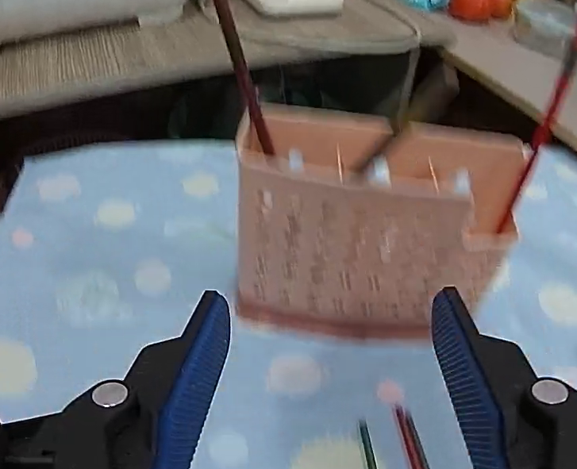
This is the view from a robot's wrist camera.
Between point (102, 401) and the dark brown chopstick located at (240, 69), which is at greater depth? the dark brown chopstick located at (240, 69)
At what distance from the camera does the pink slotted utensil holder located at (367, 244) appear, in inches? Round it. 12 in
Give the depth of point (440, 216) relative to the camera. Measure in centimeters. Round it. 28 cm
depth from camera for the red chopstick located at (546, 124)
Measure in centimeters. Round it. 28 cm
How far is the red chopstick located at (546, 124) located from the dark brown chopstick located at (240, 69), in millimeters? 202 mm
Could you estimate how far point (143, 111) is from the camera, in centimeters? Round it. 63 cm
